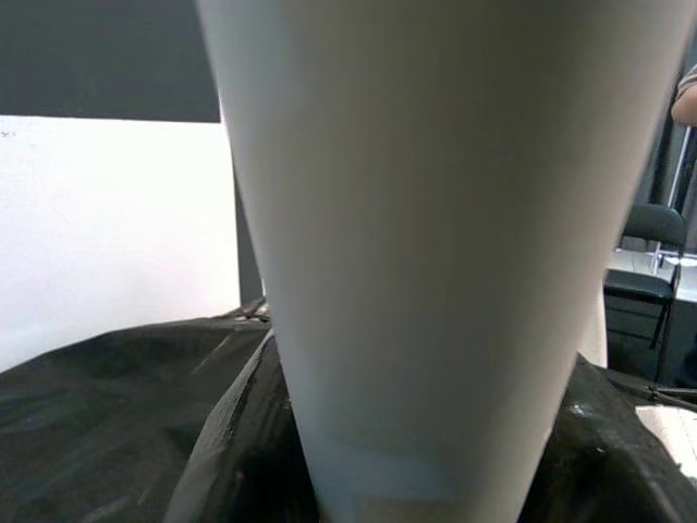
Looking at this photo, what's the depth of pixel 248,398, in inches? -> The z-distance from the camera to pixel 248,398 is 2.6 inches.
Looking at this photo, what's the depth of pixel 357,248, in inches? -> The z-distance from the camera to pixel 357,248 is 1.9 inches.
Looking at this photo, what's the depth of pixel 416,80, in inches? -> The z-distance from the camera to pixel 416,80 is 1.5 inches.
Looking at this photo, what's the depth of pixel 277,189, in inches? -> The z-distance from the camera to pixel 277,189 is 1.9 inches.
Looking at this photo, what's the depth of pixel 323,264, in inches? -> The z-distance from the camera to pixel 323,264 is 2.0 inches.
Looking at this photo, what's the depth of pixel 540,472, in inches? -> The z-distance from the camera to pixel 540,472 is 2.6 inches.
